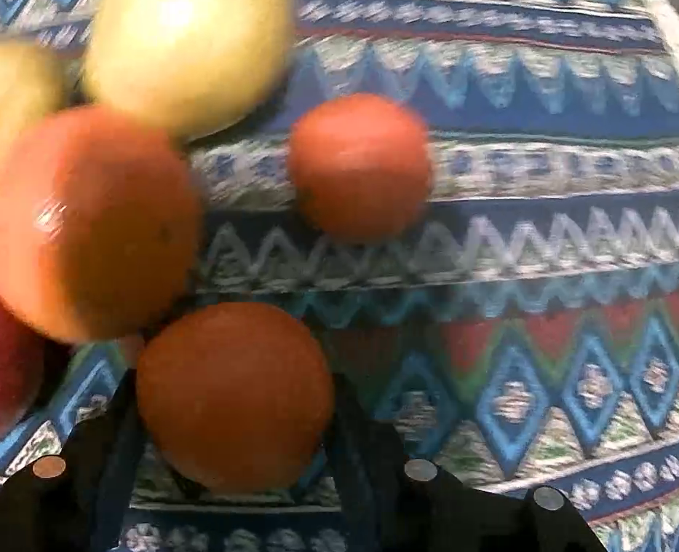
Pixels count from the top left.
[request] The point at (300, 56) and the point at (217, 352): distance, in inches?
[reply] 5.2 in.
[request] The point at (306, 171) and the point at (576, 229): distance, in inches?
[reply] 4.3 in.
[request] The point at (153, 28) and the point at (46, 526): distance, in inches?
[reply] 4.9 in.
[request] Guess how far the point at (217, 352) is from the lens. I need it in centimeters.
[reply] 8.7 cm.
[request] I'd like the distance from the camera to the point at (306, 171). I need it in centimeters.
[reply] 12.6 cm.
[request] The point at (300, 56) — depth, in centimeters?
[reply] 16.6 cm.
